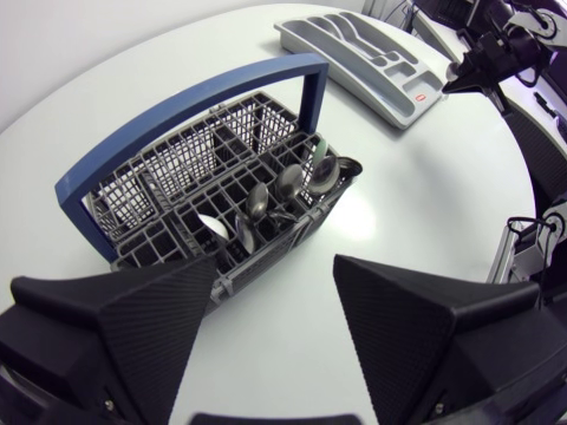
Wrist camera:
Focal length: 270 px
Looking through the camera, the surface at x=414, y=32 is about 1137 millimeters away.
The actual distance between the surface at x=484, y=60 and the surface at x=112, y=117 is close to 632 millimeters.
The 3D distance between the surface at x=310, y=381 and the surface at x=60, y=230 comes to 388 millimeters.
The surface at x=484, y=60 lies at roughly 275 millimeters from the camera.
